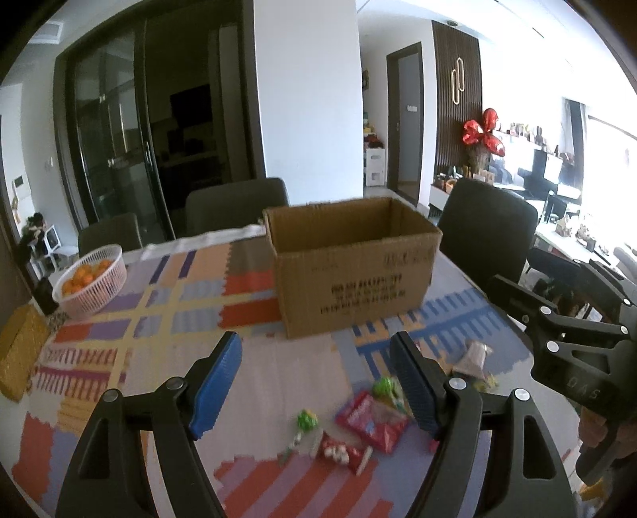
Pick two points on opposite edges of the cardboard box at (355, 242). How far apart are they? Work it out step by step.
True size ≈ 19.8 cm
Edge pixels: (348, 200), (369, 320)
Size in pixels = √((369 − 348)² + (320 − 200)²) = 122 px
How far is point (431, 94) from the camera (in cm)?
182.4
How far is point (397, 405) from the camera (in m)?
0.25
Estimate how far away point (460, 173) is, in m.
2.12
